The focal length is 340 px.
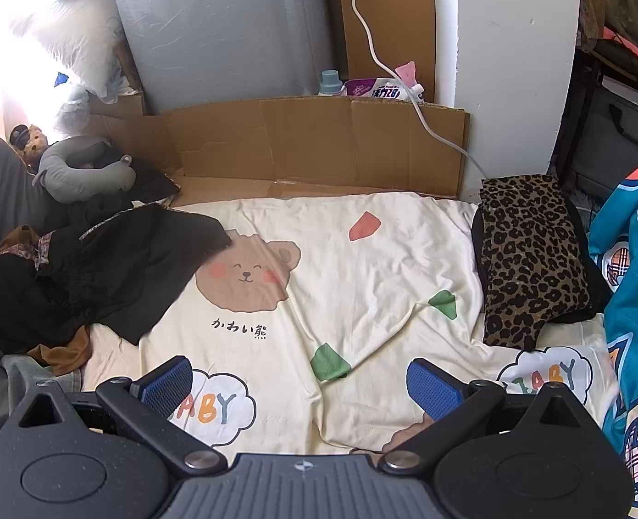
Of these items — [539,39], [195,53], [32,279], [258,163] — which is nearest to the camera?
[539,39]

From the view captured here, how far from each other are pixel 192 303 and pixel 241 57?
540mm

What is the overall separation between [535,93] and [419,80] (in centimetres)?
32.8

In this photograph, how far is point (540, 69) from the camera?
0.466 meters

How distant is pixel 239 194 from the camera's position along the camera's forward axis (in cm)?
83.5

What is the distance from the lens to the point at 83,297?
0.567 metres

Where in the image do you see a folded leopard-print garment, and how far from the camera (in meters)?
(529, 258), 0.495 meters

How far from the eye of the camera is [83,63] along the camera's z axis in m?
0.604

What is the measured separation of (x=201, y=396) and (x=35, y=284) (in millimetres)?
448

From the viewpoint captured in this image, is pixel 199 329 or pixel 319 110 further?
pixel 319 110

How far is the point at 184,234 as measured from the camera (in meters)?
0.683

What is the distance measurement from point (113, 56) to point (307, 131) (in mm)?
550

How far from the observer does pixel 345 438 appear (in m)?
0.419

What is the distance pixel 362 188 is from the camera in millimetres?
783

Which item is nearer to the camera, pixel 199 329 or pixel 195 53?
pixel 199 329

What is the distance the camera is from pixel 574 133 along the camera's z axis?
0.641 metres

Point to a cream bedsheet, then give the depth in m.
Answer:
(355, 262), 0.621 m

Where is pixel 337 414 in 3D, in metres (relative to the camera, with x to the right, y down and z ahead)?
(0.028, 0.214, 0.443)

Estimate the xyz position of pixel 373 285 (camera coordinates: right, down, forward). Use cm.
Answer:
(9.3, 4.4, 58.3)
